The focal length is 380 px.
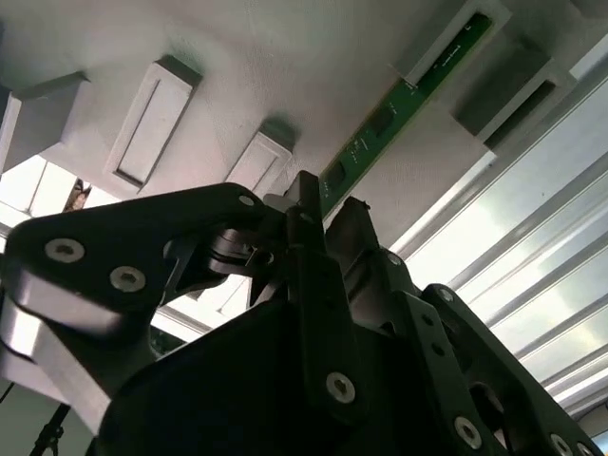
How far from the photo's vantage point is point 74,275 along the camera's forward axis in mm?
67

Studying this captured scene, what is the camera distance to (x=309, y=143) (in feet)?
0.553

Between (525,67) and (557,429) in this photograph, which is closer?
(557,429)

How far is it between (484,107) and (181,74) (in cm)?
11.9

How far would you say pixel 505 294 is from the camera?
0.221 m

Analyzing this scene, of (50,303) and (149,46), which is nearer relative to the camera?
(50,303)

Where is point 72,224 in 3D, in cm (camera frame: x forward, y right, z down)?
(7.8, -4.8, 0.0)

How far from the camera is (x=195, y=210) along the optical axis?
10.0 cm

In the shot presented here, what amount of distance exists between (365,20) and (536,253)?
154 millimetres

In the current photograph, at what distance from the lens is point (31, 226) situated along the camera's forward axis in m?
0.073

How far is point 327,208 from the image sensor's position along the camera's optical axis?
0.509ft

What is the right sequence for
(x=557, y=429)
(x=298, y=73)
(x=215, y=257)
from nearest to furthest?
(x=557, y=429) → (x=215, y=257) → (x=298, y=73)

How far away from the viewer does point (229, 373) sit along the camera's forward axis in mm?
66

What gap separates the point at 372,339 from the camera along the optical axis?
9.0 centimetres

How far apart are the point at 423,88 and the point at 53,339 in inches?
5.17

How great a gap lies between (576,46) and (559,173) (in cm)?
6.0

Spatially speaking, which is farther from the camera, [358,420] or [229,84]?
[229,84]

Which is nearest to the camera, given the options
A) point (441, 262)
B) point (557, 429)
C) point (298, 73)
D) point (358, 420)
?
point (358, 420)

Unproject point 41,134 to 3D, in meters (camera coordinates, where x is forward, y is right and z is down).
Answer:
(0.148, -0.104, -0.036)

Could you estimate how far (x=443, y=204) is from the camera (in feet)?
0.627

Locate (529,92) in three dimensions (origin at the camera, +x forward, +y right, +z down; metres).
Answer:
(0.134, 0.082, -0.048)

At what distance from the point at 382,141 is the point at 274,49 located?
5.6 cm

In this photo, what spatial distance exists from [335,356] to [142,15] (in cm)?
14.4
